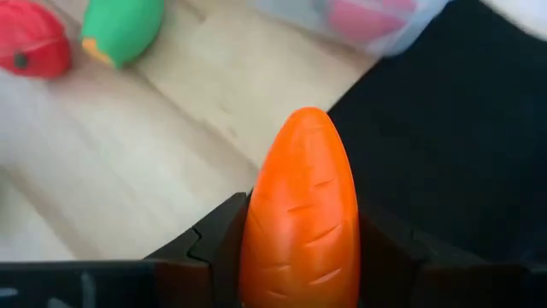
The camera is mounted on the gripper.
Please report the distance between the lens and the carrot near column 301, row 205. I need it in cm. 8
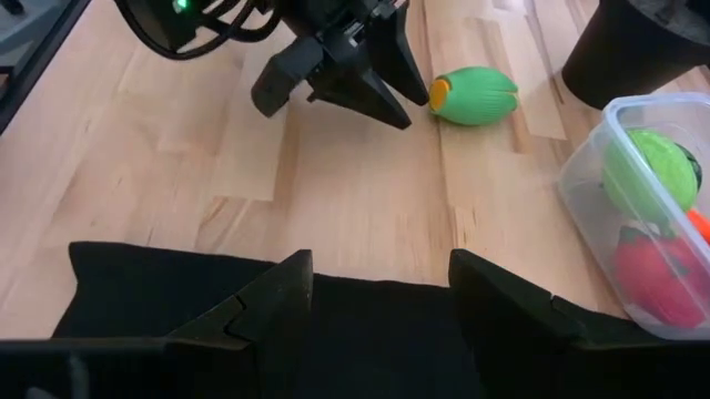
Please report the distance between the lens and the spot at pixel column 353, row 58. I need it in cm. 25
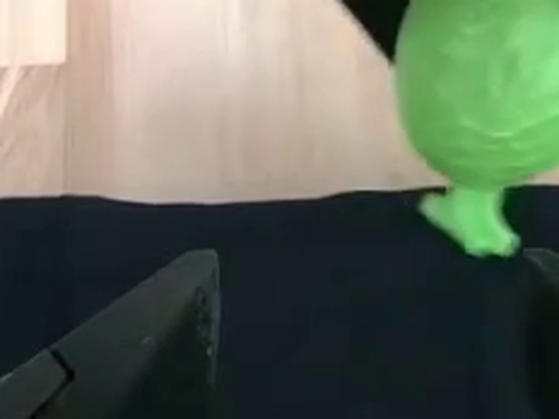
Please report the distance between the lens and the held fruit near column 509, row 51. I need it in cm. 15
